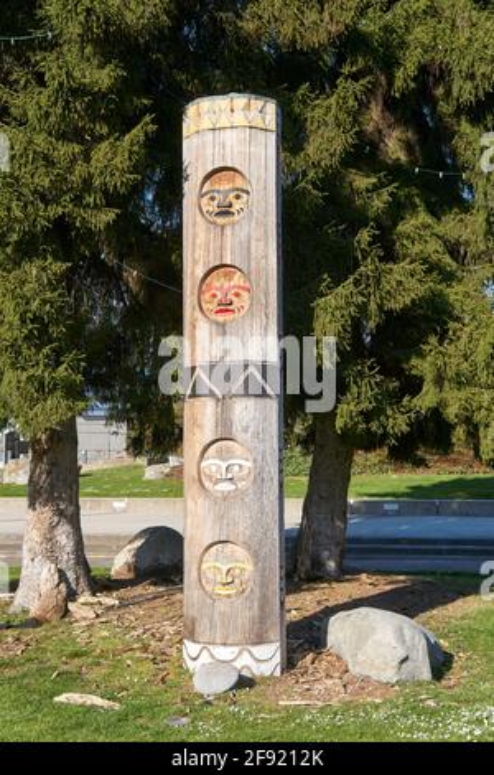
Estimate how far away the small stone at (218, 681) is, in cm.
664.5
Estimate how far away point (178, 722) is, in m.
5.910
